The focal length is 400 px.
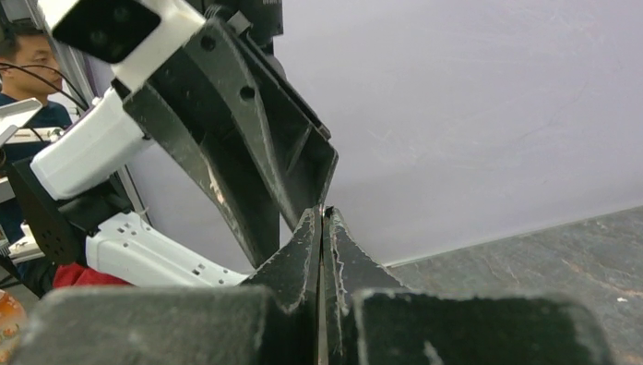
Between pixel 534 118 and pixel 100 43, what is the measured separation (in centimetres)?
67.5

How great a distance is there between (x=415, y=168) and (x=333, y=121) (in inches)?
6.66

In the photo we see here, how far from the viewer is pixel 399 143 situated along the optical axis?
2.266 feet

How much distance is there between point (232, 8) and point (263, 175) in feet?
0.495

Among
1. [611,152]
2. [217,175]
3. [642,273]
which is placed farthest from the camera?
[611,152]

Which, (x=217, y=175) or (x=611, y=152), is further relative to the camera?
(x=611, y=152)

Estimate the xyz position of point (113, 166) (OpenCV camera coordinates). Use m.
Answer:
(-0.205, -0.016, 0.393)

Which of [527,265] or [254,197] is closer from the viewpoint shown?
[254,197]

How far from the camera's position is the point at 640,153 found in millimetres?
698

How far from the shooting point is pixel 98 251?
43.7cm

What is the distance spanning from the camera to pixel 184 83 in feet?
0.701

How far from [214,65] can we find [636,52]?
0.737 meters

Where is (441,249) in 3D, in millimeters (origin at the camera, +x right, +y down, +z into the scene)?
(230, 129, 763)

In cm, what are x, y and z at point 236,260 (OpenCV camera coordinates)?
(-16.1, 14.7, 76.7)

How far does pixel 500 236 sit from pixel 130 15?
2.389 feet

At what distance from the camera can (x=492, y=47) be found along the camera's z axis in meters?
0.635

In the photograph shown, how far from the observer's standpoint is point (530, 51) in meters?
0.637

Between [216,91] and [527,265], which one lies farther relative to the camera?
[527,265]

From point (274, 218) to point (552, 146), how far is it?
65.1 centimetres

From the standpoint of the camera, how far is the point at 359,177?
28.05 inches

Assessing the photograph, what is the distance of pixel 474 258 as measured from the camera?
0.642m

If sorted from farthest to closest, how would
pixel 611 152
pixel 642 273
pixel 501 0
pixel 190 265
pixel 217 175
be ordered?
pixel 611 152
pixel 501 0
pixel 642 273
pixel 190 265
pixel 217 175

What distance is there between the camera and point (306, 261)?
94 mm
